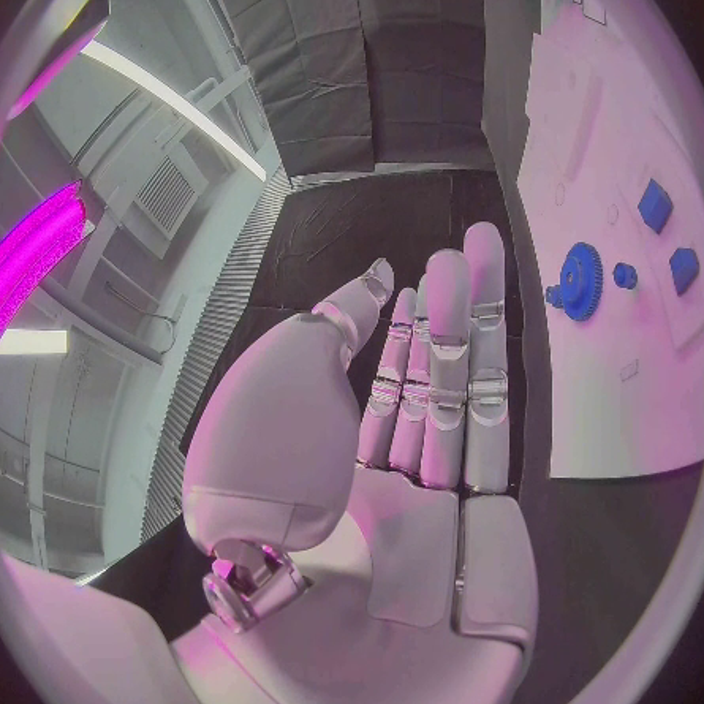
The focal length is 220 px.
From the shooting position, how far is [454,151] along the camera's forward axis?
0.908 meters

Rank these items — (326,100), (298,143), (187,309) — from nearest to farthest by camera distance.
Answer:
1. (326,100)
2. (298,143)
3. (187,309)

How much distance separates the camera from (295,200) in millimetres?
1332

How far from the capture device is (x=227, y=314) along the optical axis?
46.70 inches

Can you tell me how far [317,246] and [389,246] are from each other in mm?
400

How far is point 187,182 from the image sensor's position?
1472 millimetres

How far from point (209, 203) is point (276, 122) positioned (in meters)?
1.332

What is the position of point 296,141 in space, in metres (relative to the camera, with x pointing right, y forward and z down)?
(-0.345, 1.093, -1.068)

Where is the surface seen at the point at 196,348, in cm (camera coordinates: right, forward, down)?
(-100.0, 118.3, -1.1)

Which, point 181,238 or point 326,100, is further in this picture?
point 181,238

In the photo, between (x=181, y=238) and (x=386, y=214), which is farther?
(x=181, y=238)

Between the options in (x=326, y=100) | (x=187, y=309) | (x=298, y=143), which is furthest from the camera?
(x=187, y=309)

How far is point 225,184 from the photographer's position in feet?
6.130

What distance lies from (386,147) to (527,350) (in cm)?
122.0

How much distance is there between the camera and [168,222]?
4.501ft

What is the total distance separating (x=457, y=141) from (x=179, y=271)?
7.471 ft

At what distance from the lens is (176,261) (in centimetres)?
159.4

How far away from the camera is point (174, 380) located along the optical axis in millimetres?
1162

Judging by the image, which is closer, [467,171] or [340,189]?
[467,171]

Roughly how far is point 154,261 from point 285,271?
4.943ft

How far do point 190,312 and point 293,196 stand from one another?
1.015 meters

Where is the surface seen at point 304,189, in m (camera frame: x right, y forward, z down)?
(-0.332, 1.342, -0.925)

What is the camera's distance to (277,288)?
3.555 feet
